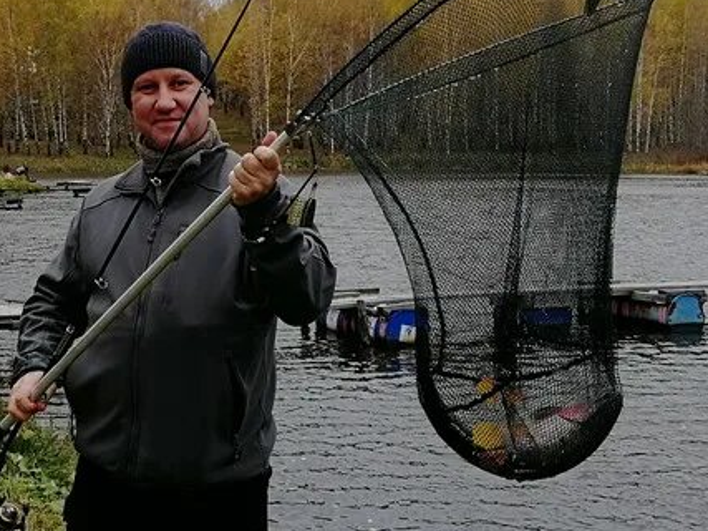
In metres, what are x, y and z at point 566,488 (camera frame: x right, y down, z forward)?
(2.23, 2.38, 13.31)

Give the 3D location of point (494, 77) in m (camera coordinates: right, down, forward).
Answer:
(0.40, -0.55, 3.55)

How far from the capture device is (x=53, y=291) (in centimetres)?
332

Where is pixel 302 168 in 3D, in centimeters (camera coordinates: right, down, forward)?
(-17, -33, 400)

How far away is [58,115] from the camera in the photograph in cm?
7270

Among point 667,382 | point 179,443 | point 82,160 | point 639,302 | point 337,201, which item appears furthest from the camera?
point 82,160

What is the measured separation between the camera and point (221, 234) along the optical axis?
2.97 metres

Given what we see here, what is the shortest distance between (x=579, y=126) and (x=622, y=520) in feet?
30.6

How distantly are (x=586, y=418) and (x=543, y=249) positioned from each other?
0.52 metres

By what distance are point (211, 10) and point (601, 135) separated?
6871 cm

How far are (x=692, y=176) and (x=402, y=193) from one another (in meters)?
77.2

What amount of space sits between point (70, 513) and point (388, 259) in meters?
27.9

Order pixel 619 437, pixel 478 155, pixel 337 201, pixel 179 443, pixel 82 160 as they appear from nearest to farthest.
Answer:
pixel 179 443
pixel 478 155
pixel 619 437
pixel 337 201
pixel 82 160

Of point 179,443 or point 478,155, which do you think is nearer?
point 179,443

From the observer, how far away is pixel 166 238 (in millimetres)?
3078

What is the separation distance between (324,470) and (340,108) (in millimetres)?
10519

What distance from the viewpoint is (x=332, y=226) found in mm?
38596

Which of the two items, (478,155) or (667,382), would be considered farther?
(667,382)

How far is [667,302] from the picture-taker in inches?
982

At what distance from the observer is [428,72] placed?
11.3 ft

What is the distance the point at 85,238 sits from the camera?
10.6ft

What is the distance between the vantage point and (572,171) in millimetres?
3790

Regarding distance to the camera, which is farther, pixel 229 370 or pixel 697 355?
pixel 697 355
